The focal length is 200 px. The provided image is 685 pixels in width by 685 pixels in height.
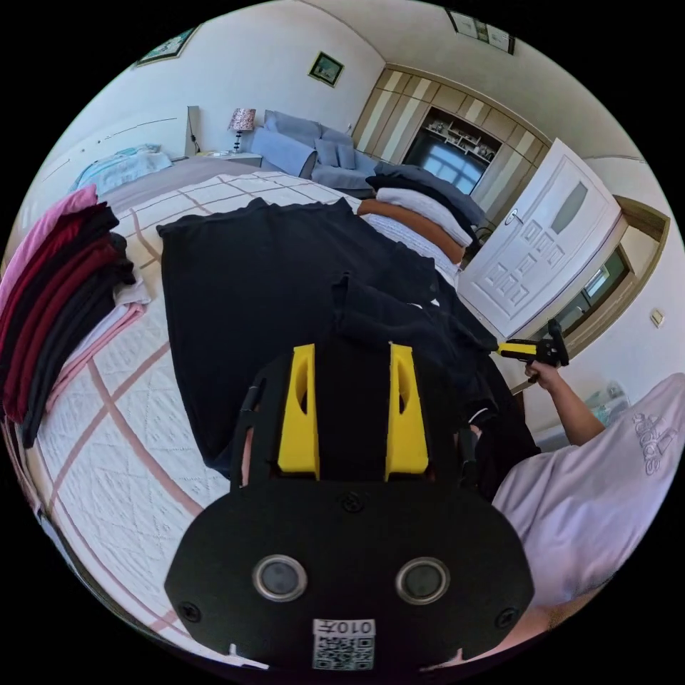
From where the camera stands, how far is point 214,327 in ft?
0.677

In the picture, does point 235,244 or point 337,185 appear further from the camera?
point 337,185

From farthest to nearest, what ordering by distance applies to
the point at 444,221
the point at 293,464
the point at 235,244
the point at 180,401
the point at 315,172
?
the point at 315,172, the point at 444,221, the point at 235,244, the point at 180,401, the point at 293,464

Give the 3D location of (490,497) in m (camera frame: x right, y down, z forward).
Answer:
(0.259, 0.264, 0.241)

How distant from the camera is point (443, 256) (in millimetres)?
517

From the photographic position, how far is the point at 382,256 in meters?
0.421

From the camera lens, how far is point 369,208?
52.5cm

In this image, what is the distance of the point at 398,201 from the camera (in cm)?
47.4

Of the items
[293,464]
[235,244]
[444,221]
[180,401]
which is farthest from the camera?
[444,221]

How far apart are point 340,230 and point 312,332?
33.8cm

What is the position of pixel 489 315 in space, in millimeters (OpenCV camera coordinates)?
(1659, -395, 1943)

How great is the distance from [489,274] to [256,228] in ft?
7.216

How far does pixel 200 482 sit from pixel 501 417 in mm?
547

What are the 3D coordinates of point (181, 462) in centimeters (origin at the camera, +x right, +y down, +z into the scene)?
(-14.9, 10.1, 12.7)

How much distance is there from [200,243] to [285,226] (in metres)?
0.190

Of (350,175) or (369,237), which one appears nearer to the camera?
(369,237)

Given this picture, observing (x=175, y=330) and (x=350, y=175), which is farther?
(x=350, y=175)

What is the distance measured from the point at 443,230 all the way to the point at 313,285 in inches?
17.81

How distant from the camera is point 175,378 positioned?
0.164 meters

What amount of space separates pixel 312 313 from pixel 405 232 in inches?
17.74

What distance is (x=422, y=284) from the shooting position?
0.411 metres

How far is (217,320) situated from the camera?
0.212m

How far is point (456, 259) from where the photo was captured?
0.508 m
